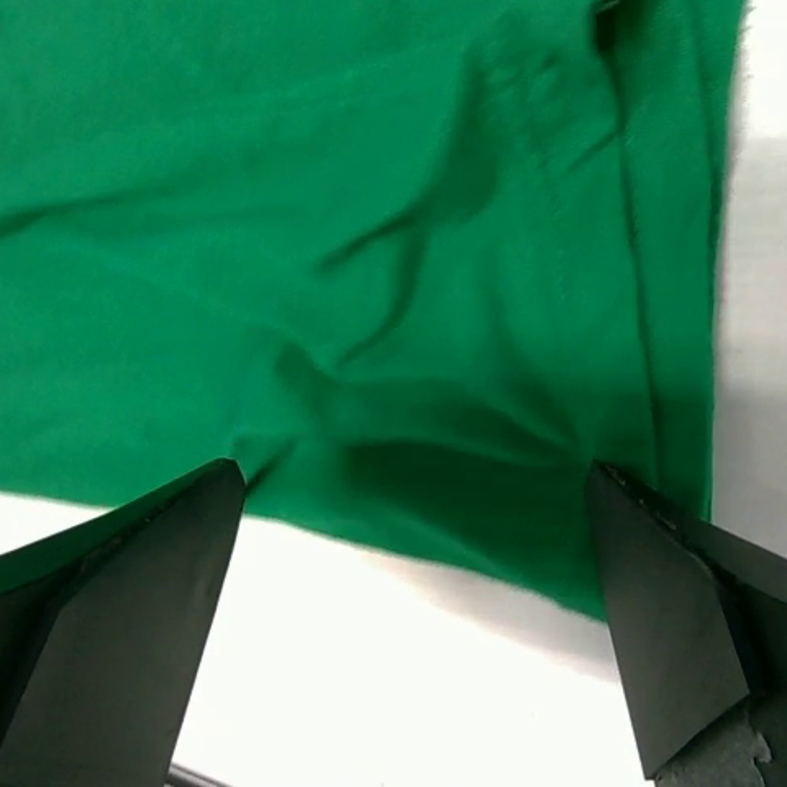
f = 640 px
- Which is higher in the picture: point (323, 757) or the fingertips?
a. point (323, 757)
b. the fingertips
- b
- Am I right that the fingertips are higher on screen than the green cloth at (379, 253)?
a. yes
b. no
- b
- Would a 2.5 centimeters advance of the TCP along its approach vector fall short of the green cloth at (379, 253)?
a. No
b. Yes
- b
